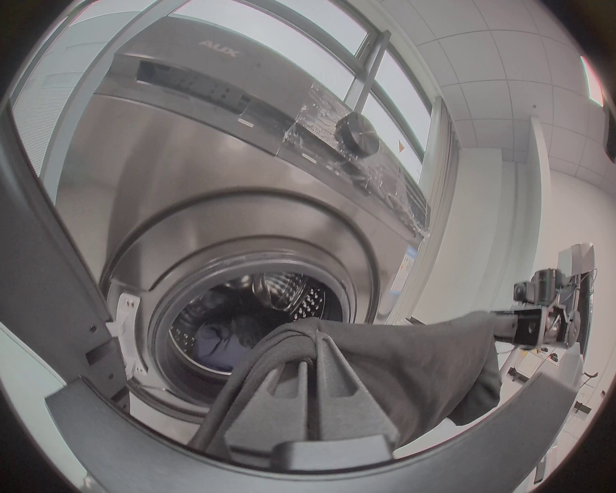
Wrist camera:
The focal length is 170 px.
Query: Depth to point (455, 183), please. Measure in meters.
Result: Around 1.934 meters.
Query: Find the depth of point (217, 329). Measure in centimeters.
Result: 36.4 centimeters, roughly.
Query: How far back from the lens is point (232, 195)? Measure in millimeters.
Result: Roughly 145 millimeters.
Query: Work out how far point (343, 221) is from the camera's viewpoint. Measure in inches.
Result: The camera is 8.5 inches from point (343, 221).
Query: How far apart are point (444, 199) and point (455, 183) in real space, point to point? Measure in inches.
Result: roughly 27.1 inches
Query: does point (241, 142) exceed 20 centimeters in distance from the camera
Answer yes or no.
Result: no
